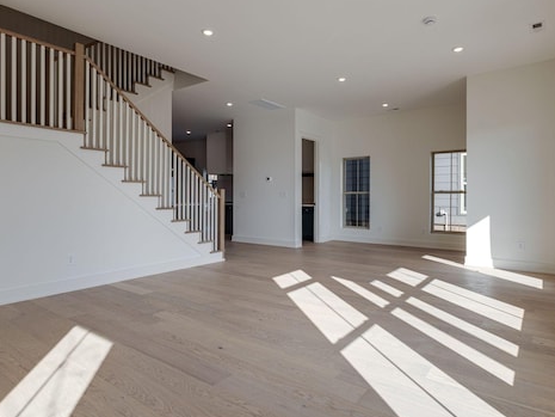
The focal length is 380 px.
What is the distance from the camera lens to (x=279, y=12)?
3.96 m

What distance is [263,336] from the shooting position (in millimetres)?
2850

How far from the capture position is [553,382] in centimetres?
215

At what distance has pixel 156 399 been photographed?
6.28 ft

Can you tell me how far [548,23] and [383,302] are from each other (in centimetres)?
356

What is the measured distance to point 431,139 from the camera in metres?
8.02

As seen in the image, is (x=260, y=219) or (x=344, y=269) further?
(x=260, y=219)

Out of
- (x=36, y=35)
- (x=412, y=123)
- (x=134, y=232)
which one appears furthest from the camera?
(x=412, y=123)

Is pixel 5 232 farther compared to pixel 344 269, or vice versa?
pixel 344 269

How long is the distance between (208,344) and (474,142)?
5168 millimetres

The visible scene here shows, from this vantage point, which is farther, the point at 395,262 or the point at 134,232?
the point at 395,262

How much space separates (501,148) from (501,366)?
4.28 m

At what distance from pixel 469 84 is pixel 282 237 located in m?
4.40

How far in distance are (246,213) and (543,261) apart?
5652mm

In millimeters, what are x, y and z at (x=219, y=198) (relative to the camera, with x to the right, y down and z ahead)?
(-972, -151, 6219)

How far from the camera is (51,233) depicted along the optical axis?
13.2 ft

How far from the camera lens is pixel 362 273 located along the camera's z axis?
532cm

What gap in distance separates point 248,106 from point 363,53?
3.32 m

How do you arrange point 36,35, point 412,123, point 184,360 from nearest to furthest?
point 184,360 → point 36,35 → point 412,123

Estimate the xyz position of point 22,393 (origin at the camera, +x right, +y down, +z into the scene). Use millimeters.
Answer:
(-1367, 991, 1948)

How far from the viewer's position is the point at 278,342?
2733 mm

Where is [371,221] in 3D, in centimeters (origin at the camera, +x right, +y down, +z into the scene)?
(218, 32, 882)

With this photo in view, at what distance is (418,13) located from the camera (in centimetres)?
398
